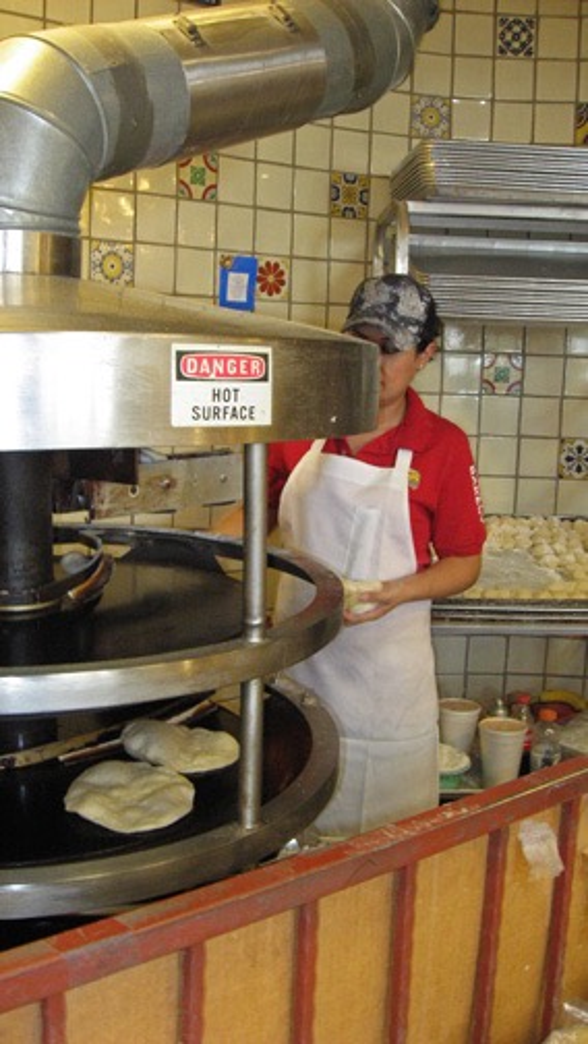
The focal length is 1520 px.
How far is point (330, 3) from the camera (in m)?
2.710
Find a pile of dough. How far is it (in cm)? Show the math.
Pixel: (129, 796)
Edge pixels: (67, 794), (193, 798)
Apparent span = sqrt((193 - 67)^2 + (798 - 794)^2) = 126 px
Physical span ≈ 18.9 cm
Depth = focal length * physical span / apparent span = 1520 * 18.9 / 126 = 228.0 cm
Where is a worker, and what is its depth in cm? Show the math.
Pixel: (381, 545)
Edge pixels: (373, 827), (390, 276)
Apparent span = sqrt((390 - 373)^2 + (827 - 276)^2) = 551 px
Physical span ≈ 120.3 cm
Depth = focal length * physical span / apparent span = 1520 * 120.3 / 551 = 331.9 cm
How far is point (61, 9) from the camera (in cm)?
377.4
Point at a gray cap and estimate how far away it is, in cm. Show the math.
Pixel: (394, 311)
Edge pixels: (353, 297), (437, 328)
Apparent span = sqrt((437 - 353)^2 + (328 - 297)^2) = 90 px
Physical span ≈ 19.1 cm
Depth = focal length * physical span / apparent span = 1520 * 19.1 / 90 = 322.6 cm
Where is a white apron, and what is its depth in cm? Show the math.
Pixel: (375, 649)
Edge pixels: (321, 442), (392, 819)
Apparent span = sqrt((392 - 321)^2 + (819 - 442)^2) = 384 px
Physical span ≈ 84.1 cm
Depth = focal length * physical span / apparent span = 1520 * 84.1 / 384 = 332.9 cm
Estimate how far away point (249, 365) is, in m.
2.065
